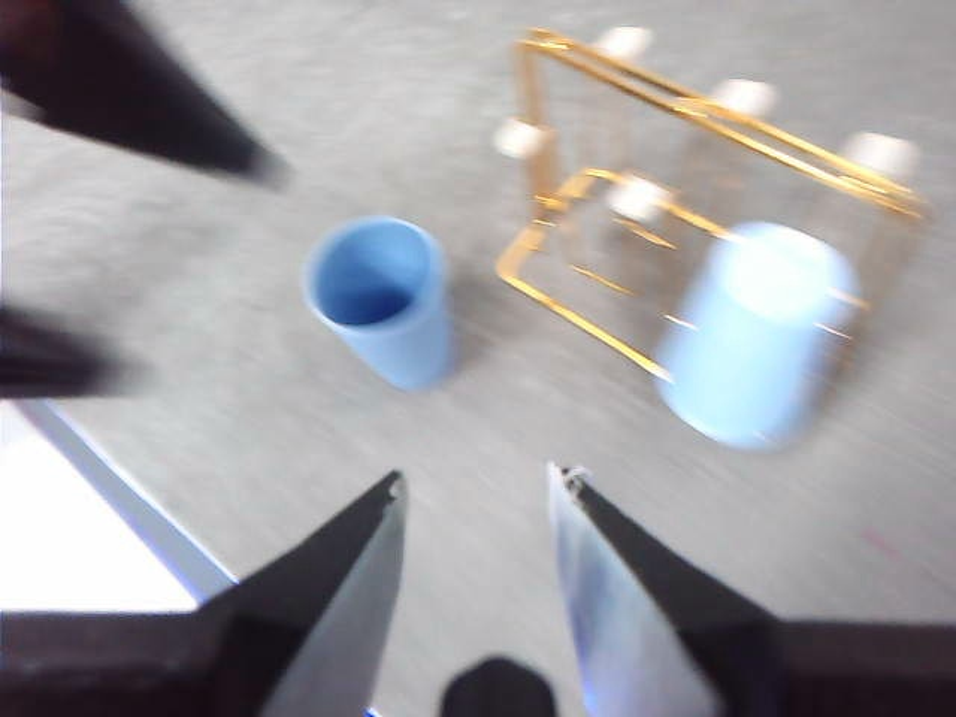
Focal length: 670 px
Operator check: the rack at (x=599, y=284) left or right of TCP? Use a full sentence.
The lateral correction needed for the rack at (x=599, y=284) is to the right.

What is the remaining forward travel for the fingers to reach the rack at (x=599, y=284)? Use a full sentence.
The rack at (x=599, y=284) lies ahead of the gripper tips, along the gripper axis, by 14.7in.

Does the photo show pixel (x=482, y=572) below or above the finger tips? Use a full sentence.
In the photo, pixel (x=482, y=572) is below the finger tips.

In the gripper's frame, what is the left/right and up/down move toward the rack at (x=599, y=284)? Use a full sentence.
The in-plane displacement from the gripper axis to the rack at (x=599, y=284) amounts to 3.3in to the right and 2.4in down.

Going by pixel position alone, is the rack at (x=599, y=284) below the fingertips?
No.

